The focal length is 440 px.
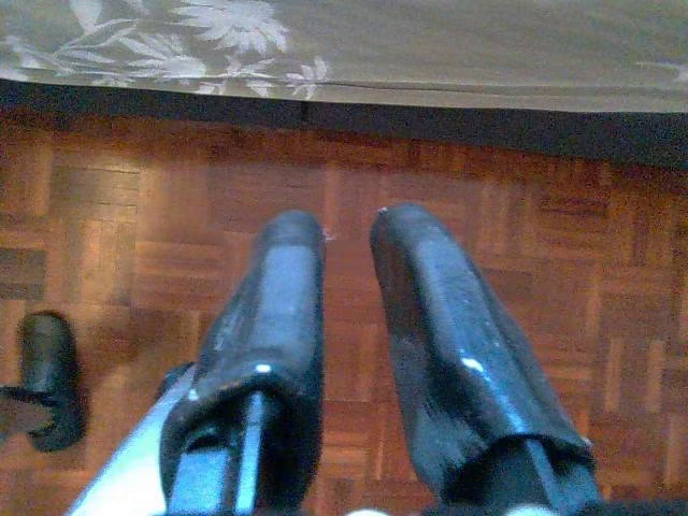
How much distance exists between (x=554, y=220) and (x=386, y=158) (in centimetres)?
30.8

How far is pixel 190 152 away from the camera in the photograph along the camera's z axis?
66.5cm

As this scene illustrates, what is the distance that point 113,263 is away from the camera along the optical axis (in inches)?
26.46

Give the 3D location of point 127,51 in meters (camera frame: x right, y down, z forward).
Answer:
(-0.194, -0.180, 0.385)

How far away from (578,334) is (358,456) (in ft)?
1.448

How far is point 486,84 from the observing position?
419 mm

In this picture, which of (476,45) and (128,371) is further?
(128,371)

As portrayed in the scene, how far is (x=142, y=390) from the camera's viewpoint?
69.5 cm

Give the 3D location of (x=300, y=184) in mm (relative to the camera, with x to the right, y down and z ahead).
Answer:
(-69, -108, 683)

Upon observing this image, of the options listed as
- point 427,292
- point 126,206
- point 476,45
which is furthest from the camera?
point 126,206

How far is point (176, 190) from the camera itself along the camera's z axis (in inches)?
26.38

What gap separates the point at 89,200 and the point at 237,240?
23.0 cm

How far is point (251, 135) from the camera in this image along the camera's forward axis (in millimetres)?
668

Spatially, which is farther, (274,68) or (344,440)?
(344,440)

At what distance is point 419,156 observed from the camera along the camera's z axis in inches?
27.42

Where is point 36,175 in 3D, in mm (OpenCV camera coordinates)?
(-465, -117, 651)

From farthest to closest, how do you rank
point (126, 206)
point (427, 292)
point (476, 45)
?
point (126, 206) → point (476, 45) → point (427, 292)

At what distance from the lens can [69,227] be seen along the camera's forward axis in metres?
0.662

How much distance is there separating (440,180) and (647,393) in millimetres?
551

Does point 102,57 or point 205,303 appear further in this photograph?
point 205,303

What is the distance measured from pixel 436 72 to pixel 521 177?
1.246ft

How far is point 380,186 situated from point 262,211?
0.190 m

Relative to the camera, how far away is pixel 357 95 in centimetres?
45.9
